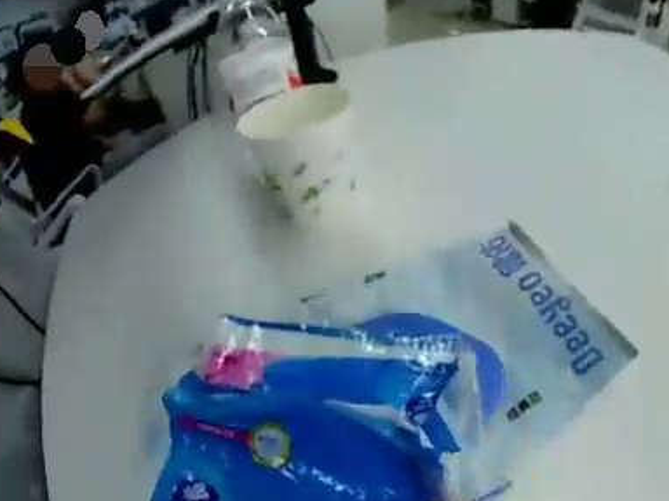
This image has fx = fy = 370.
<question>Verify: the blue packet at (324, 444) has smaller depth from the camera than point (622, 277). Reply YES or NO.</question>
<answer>YES</answer>
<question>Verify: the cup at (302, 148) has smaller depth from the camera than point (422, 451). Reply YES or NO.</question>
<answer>NO</answer>
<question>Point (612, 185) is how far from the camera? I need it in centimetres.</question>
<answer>22.6 cm</answer>
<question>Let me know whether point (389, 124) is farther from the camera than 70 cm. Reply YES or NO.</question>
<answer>NO</answer>
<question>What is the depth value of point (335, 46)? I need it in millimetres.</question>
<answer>1727 mm</answer>
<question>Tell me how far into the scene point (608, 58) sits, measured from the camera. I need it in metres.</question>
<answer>0.448 m</answer>
